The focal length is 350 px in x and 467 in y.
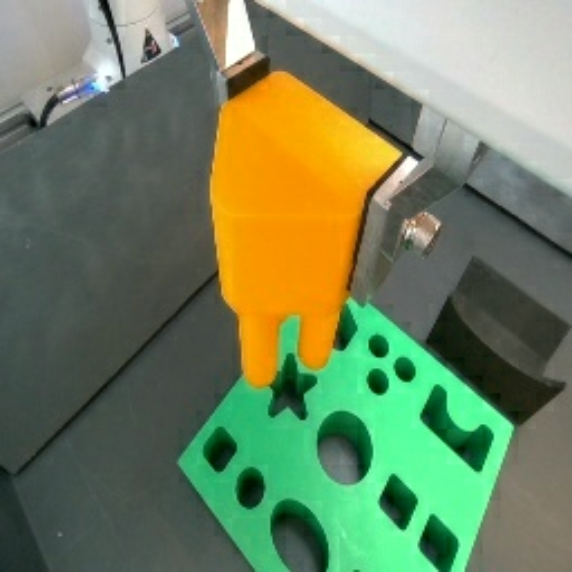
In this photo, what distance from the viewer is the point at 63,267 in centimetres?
34.3

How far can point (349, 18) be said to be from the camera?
0.077 meters

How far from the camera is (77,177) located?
33.3 cm

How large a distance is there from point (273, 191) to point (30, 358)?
0.343 metres

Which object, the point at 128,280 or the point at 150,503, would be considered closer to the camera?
the point at 150,503

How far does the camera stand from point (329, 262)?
0.125 meters

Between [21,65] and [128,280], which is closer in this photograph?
[128,280]

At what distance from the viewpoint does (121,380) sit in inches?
16.36

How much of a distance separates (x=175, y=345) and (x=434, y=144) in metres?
0.391

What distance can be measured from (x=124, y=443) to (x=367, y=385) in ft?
0.879

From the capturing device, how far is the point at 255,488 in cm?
35.3

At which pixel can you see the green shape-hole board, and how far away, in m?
[269,447], 0.332 m

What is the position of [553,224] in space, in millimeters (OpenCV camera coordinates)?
(399, -70, 505)

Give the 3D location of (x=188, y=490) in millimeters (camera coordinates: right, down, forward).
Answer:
(-94, 158, 362)

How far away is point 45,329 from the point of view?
0.346m

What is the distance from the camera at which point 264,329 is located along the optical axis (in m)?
0.156

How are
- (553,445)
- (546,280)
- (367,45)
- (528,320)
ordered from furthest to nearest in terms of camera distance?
(546,280), (528,320), (553,445), (367,45)

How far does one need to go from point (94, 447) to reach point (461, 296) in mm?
469
